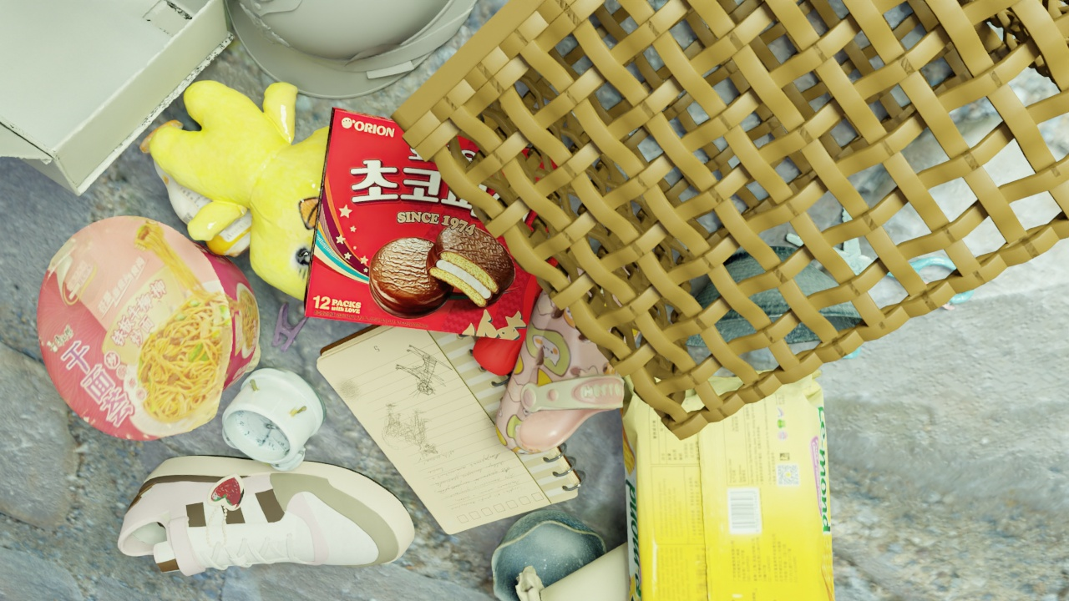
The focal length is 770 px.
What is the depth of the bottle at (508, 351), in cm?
59.9
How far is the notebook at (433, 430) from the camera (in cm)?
69.2
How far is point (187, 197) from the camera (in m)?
0.57
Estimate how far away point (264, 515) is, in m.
0.69
